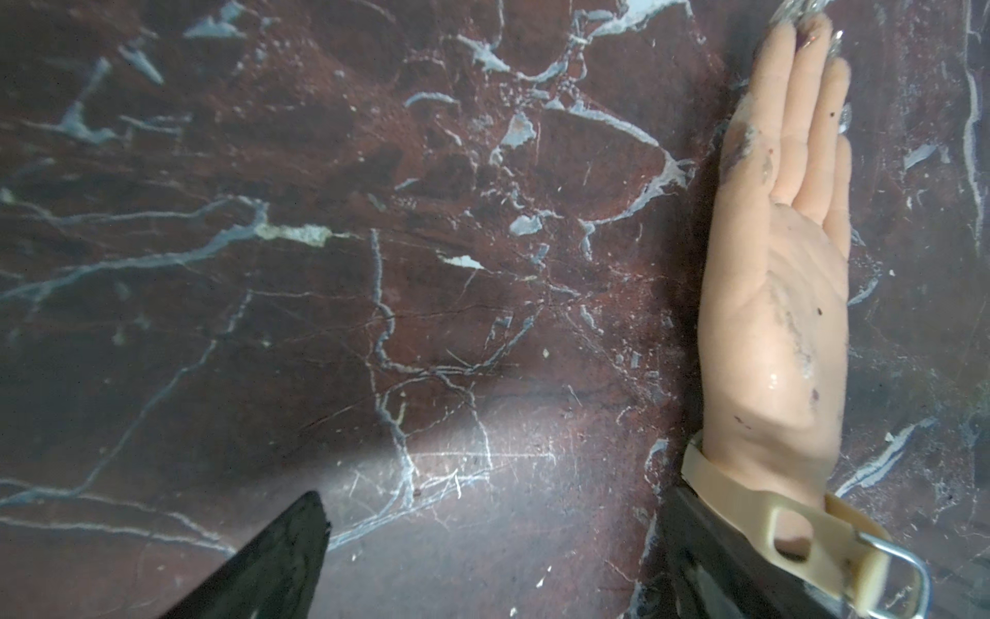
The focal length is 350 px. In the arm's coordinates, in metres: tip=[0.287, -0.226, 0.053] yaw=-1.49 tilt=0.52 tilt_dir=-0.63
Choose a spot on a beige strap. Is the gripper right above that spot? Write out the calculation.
Beige strap: pixel (837, 523)
Where the gripper would land: (457, 443)
Offset right in the image ≈ 0.106 m
Offset up in the image ≈ -0.015 m
Image right, in the arm's axes = (cos(yaw), sin(yaw)) = (cos(-1.49), sin(-1.49)) = (0.081, -0.997)
Image up, in the arm's axes = (-sin(yaw), cos(yaw)) = (0.997, 0.081)
Move = offset right · image right + offset up · image up = 0.106 · (0.081, -0.997) + (-0.015) · (0.997, 0.081) = (-0.006, -0.107) m
New position = tip + move = (0.287, -0.226) + (-0.006, -0.107) = (0.281, -0.333) m
Length of the move = √((-0.006)² + (-0.107)²) = 0.107 m
Lined up (within 0.02 m)? 0.107 ≥ 0.02, so no
